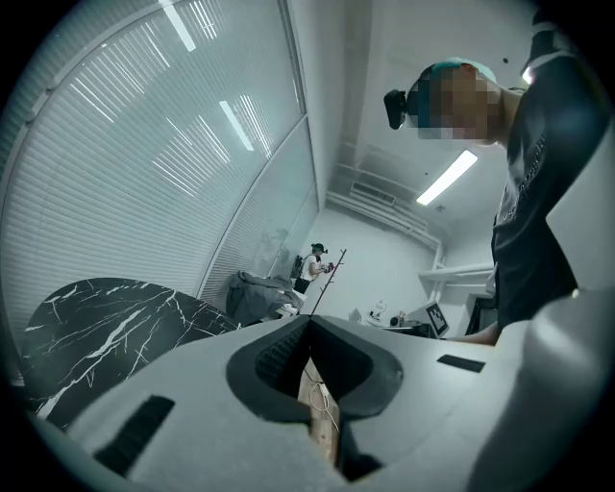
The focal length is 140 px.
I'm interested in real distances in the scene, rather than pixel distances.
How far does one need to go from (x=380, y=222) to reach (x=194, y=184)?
3.233m

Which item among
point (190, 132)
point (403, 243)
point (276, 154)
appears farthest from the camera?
point (403, 243)

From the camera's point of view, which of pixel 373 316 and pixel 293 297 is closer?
pixel 293 297

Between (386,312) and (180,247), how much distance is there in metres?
3.203

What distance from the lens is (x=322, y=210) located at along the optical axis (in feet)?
10.272

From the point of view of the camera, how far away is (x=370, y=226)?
2.988 metres

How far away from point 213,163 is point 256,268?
44.07 inches

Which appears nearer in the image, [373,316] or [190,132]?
[190,132]

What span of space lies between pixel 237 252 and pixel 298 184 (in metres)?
1.034

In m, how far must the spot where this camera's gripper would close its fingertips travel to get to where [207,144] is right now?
0.829

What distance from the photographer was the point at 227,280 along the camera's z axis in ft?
3.609

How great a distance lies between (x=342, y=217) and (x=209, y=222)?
2.707 metres

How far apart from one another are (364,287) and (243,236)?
2.425m

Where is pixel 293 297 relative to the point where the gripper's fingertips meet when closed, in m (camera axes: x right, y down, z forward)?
(-0.150, 0.447, 1.219)

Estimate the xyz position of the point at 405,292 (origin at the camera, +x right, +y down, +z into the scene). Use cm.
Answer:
(200.1, 98.3, 258.3)

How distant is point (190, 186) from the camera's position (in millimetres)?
552

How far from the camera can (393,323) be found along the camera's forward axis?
0.762ft

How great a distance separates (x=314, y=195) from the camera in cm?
236.1

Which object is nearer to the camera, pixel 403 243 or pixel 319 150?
pixel 319 150

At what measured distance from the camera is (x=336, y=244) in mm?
2926

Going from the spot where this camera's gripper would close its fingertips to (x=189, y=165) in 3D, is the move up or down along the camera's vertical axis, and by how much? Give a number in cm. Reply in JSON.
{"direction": "up", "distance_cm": 41.1}

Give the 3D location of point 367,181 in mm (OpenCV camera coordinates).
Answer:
(1195, -1296, 2689)

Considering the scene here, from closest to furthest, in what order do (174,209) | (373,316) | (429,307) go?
1. (429,307)
2. (174,209)
3. (373,316)

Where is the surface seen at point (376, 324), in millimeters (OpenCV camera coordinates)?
(1261, 1486, 2372)

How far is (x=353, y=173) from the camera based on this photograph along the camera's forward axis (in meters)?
2.681

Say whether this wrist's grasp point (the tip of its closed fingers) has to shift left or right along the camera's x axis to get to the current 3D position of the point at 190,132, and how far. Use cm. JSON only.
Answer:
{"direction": "left", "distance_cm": 50.7}

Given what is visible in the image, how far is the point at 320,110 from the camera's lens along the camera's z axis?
1203 mm
